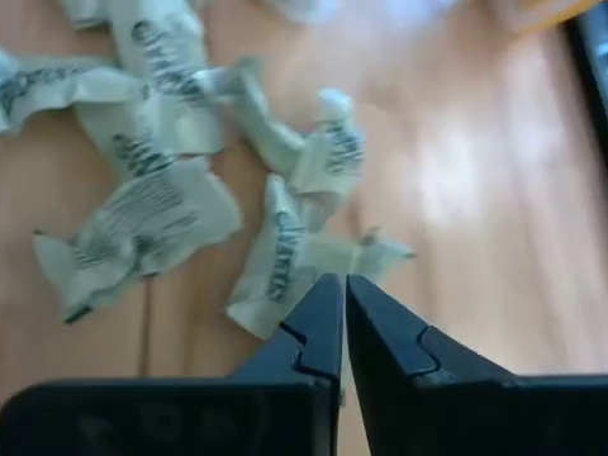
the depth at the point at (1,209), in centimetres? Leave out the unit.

11.4

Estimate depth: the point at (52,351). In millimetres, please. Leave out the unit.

111

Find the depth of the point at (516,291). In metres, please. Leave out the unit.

0.230

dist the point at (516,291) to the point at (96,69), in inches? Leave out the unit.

9.0

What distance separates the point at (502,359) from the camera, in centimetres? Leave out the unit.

20.7

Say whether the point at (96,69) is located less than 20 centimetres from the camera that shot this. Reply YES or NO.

YES

